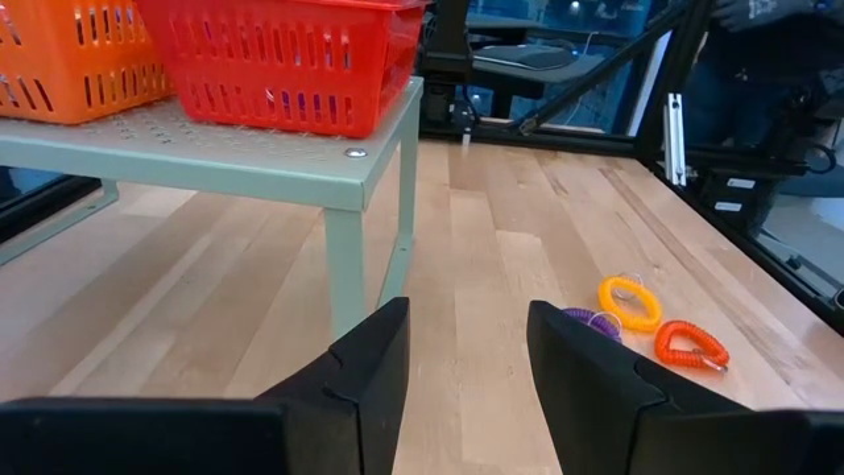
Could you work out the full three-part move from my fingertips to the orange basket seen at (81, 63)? 6.1 inches left, 2.6 inches up and 3.7 inches forward to get there.
